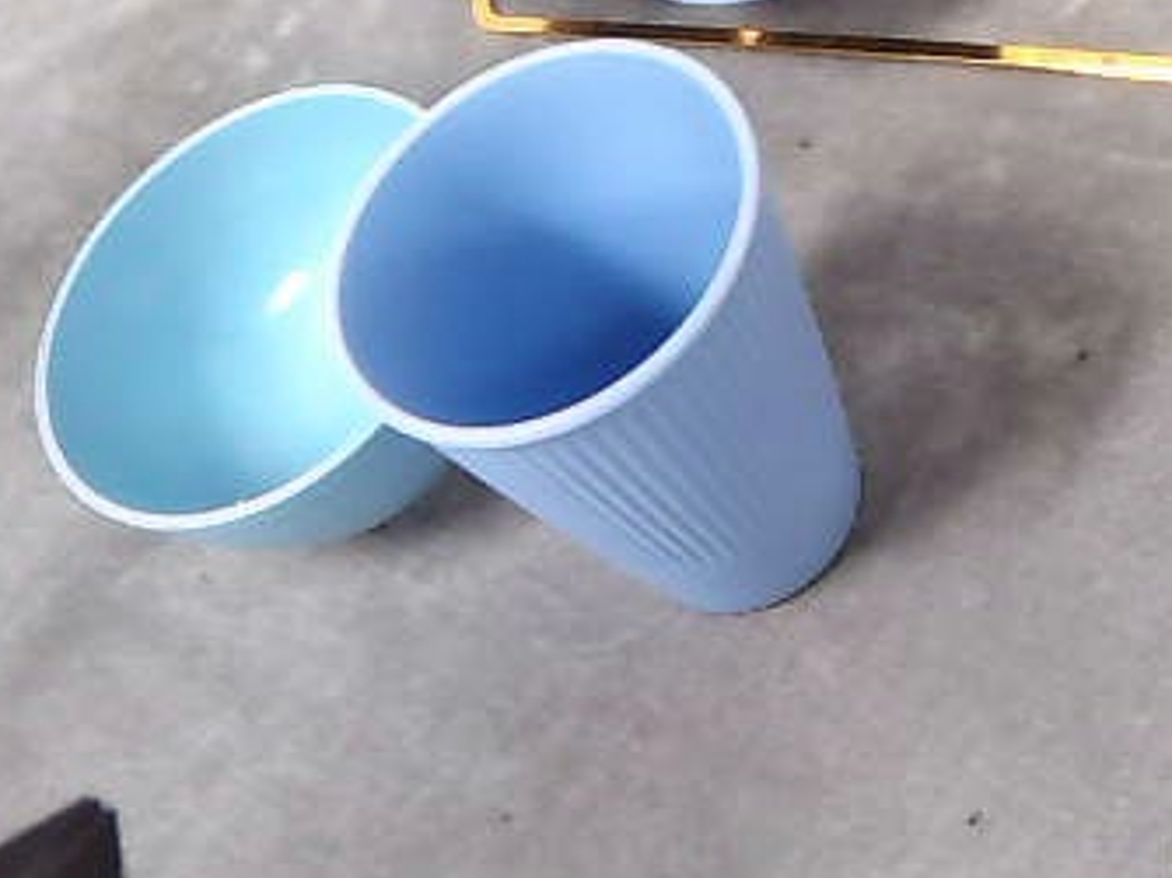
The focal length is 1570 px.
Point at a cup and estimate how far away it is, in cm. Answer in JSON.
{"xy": [568, 306], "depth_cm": 32.6}
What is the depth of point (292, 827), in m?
0.363
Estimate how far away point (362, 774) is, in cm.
36.3
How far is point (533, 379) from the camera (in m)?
0.326
